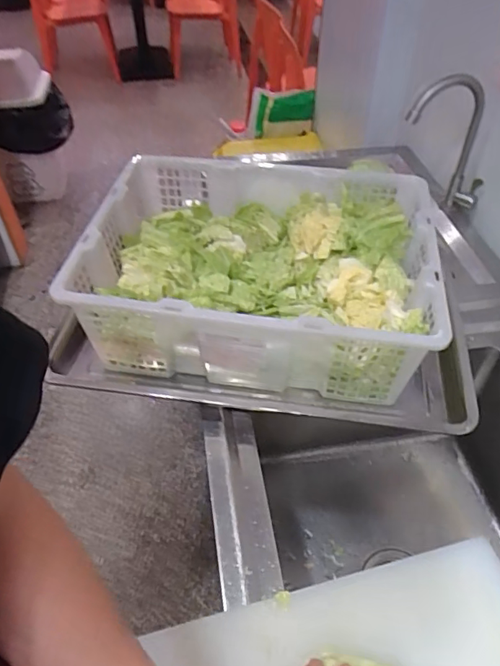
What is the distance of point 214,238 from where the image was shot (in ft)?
2.641

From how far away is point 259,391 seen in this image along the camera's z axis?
70.3 cm

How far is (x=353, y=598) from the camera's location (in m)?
0.493

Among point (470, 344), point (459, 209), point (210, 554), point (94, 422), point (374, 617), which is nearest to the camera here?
point (374, 617)

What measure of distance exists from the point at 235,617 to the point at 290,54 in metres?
1.966

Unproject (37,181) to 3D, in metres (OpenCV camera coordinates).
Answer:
(-1.086, -0.772, 2.562)

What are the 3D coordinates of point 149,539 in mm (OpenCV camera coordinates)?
(-274, 565, 1347)

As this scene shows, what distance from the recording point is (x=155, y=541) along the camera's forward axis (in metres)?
1.342

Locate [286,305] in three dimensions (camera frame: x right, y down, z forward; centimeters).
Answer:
(5.3, -4.0, 71.4)

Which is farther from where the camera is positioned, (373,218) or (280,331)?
(373,218)

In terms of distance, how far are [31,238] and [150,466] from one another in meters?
1.514

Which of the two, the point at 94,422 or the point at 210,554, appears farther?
the point at 94,422

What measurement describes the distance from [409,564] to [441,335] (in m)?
0.248

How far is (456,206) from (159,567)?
44.35 inches

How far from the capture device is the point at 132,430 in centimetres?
157.7

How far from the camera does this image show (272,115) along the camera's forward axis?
1688mm

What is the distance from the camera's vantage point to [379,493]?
0.864 metres

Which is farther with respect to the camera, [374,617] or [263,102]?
[263,102]

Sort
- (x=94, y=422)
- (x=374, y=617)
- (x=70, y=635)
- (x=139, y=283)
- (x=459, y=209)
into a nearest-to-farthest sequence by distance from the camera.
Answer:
(x=70, y=635) → (x=374, y=617) → (x=139, y=283) → (x=459, y=209) → (x=94, y=422)

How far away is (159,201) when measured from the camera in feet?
2.826

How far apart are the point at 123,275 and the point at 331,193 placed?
13.61 inches

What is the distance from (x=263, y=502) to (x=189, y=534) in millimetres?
847

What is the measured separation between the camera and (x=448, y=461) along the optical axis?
89.9 centimetres
